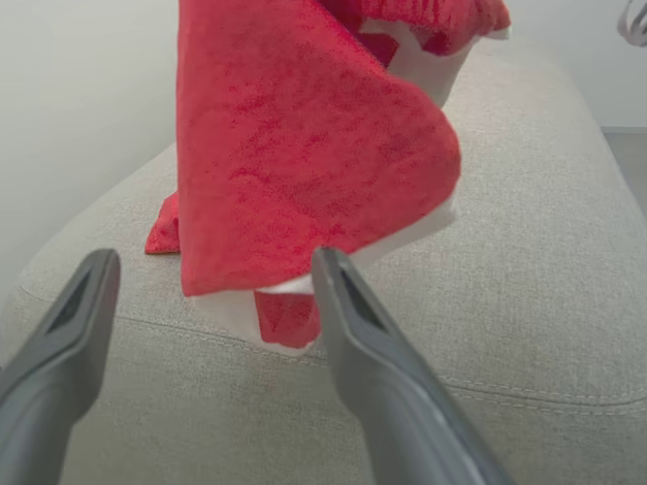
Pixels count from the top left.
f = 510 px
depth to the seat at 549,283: 0.36 m
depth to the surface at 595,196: 0.46 m
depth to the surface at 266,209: 0.16 m
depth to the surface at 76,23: 0.80 m
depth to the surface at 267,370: 0.34 m
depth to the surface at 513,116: 0.61 m
